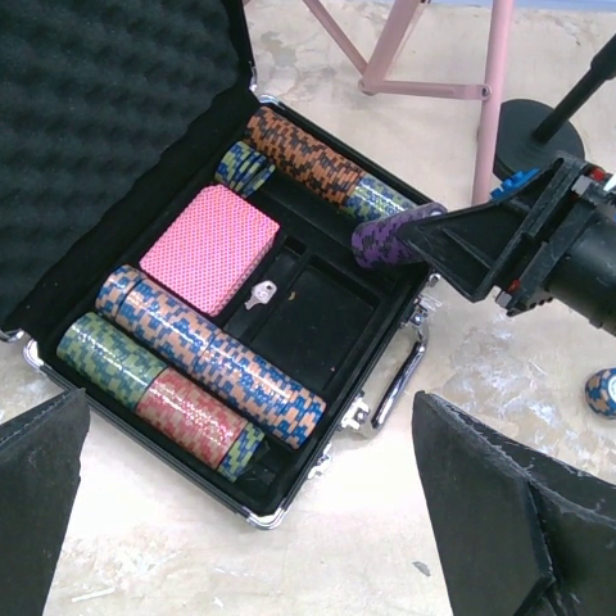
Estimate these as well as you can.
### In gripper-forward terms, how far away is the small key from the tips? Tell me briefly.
Roughly 228 millimetres.

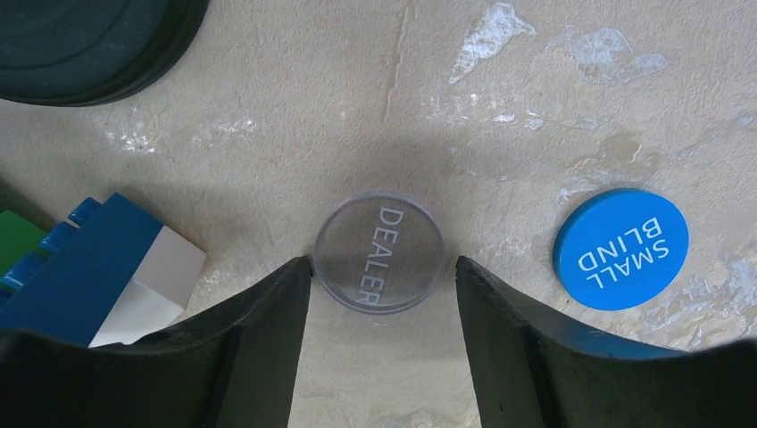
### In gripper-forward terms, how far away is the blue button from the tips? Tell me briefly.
Roughly 10 millimetres.

